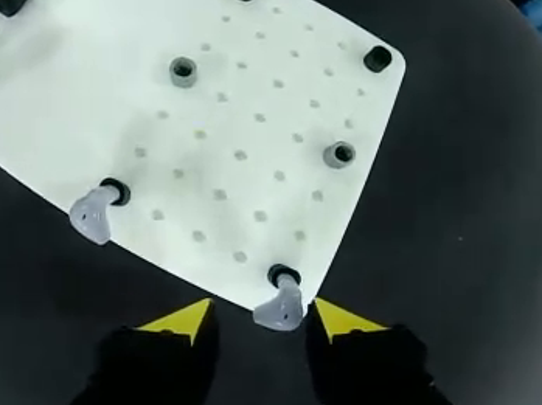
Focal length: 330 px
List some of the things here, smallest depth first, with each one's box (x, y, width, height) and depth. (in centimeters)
1. gray plastic knob: [68, 178, 62, 67]; 9.9 cm
2. gray plastic knob: [253, 273, 51, 59]; 10.8 cm
3. gray plastic knob: [323, 141, 33, 28]; 15.0 cm

